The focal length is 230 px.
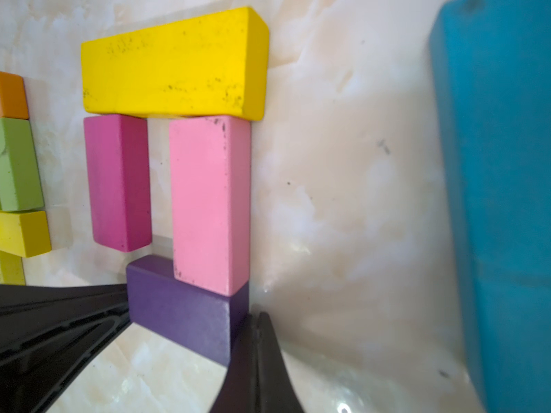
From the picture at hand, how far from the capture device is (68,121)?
0.454ft

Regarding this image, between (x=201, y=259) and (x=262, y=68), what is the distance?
68mm

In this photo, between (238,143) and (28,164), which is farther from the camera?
(28,164)

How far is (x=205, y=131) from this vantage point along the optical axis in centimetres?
7.9

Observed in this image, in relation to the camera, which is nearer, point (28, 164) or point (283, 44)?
point (283, 44)

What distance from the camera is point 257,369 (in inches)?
2.83

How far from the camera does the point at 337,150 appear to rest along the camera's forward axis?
0.260ft

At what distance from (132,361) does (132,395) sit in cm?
2.4

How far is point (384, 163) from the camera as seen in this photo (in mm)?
74

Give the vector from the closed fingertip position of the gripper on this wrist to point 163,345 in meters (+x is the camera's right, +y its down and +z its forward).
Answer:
(-0.058, 0.025, 0.033)

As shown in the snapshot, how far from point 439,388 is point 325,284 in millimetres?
44

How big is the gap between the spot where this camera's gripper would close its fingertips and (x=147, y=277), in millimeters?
53

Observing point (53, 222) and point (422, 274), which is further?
point (53, 222)

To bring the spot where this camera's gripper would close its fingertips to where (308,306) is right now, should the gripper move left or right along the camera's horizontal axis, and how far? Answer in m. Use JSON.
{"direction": "right", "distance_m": 0.018}

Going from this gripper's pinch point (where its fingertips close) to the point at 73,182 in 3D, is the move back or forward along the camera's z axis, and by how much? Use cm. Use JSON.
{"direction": "forward", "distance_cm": 4.9}

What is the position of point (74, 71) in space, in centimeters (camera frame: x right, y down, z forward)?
(-12.2, -7.7, 13.0)

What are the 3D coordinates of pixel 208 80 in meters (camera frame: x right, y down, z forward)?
(-0.023, -0.041, 0.077)

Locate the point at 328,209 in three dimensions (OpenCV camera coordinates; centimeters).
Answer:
(1.8, 0.1, 8.3)

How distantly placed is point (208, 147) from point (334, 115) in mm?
44

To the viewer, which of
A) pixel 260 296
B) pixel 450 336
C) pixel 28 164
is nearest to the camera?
pixel 450 336

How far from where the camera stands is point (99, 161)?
107 mm

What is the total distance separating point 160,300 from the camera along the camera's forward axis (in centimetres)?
9.5

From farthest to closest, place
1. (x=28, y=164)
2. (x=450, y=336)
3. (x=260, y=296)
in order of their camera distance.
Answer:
(x=28, y=164) → (x=260, y=296) → (x=450, y=336)

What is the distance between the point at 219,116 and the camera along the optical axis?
0.08 metres

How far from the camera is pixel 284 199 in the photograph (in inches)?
3.50

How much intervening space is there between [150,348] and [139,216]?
76 millimetres

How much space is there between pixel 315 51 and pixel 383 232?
6.0cm
